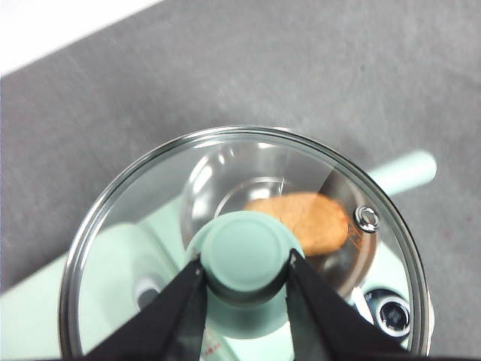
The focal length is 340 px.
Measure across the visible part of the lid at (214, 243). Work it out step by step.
True size ≈ 15.7 cm
Opposite edges: (73, 243), (413, 243)
Size in pixels = 413 - 73 = 340 px
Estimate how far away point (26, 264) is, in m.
0.38
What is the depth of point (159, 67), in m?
0.49
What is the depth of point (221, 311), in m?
0.12
